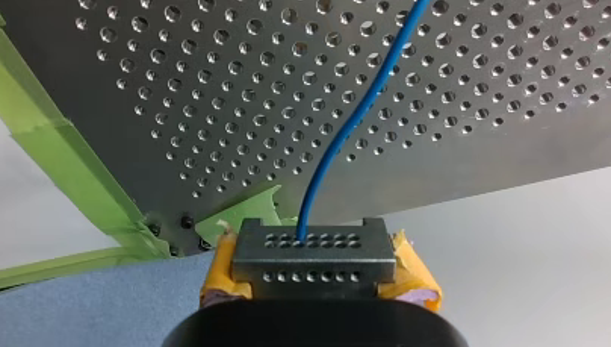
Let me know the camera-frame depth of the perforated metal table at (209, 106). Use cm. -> 29.9 cm.
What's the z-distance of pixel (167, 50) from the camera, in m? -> 0.271 m.
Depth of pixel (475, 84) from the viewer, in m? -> 0.291 m.
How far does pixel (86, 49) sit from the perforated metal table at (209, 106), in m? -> 0.077 m.
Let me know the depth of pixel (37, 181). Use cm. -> 34.1 cm.
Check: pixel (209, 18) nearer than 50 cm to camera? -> Yes.
